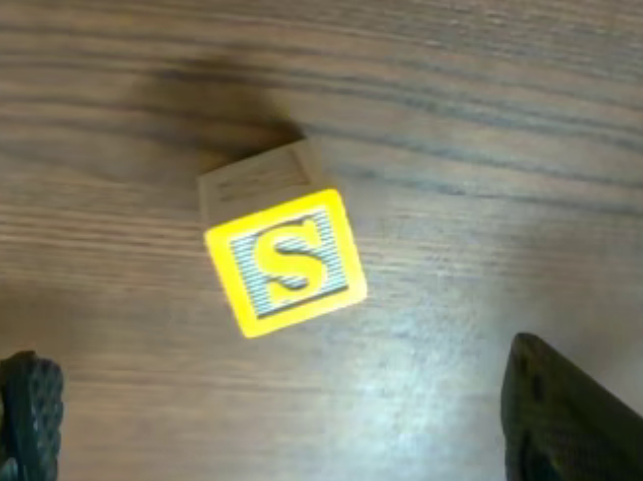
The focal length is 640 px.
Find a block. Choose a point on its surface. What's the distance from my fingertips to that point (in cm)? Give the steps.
Where the fingertips would meet: at (252, 385), depth: about 9.5 cm
Block: at (273, 207), depth: about 13.7 cm
Forward = object depth - fingertip depth = 13.7 - 9.5 = 4.2 cm
Right of the fingertips: about 0.4 cm
Down from the fingertips: about -2.3 cm
Straight-line distance = sqrt(forward^2 + right^2 + down^2) = sqrt(4.2^2 + 0.4^2 + (-2.3)^2) = 4.8 cm
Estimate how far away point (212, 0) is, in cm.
14.9
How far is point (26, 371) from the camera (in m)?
0.095
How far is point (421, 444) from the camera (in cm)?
20.7
